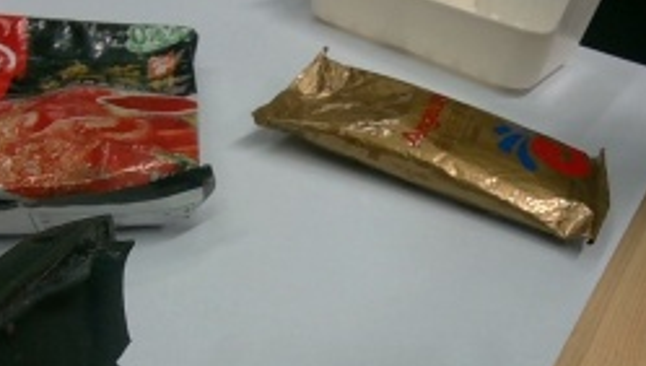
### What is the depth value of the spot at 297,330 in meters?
0.218

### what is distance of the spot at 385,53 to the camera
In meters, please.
0.477

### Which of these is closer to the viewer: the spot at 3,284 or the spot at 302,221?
spot at 3,284

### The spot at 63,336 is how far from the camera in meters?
0.070

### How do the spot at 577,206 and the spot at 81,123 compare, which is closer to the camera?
spot at 81,123

